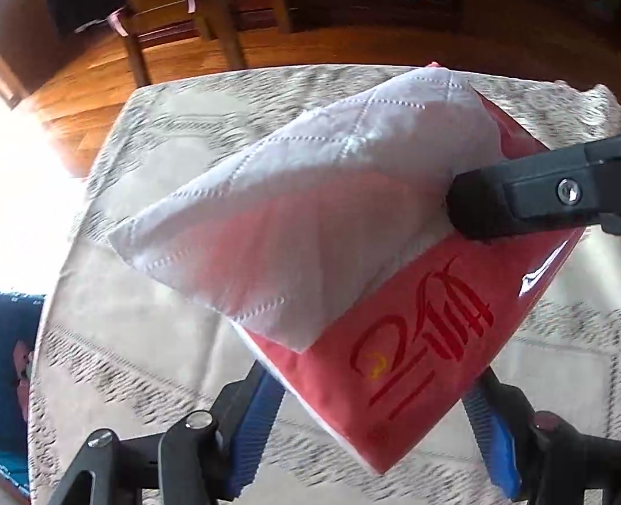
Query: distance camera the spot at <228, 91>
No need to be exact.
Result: It's 38 centimeters away.
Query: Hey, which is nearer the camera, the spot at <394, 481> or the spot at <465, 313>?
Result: That would be the spot at <465, 313>.
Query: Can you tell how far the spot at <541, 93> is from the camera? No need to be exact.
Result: The camera is 31 centimeters from the spot at <541, 93>.
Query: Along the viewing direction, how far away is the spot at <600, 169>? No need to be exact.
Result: Roughly 5 centimeters.
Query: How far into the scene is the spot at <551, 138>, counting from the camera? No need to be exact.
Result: It's 28 centimeters away.
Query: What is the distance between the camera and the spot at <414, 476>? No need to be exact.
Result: It's about 20 centimeters away.
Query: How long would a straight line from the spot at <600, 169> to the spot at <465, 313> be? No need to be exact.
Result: roughly 5 centimeters
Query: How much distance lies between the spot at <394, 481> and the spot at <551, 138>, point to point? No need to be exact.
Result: My estimate is 34 centimeters.
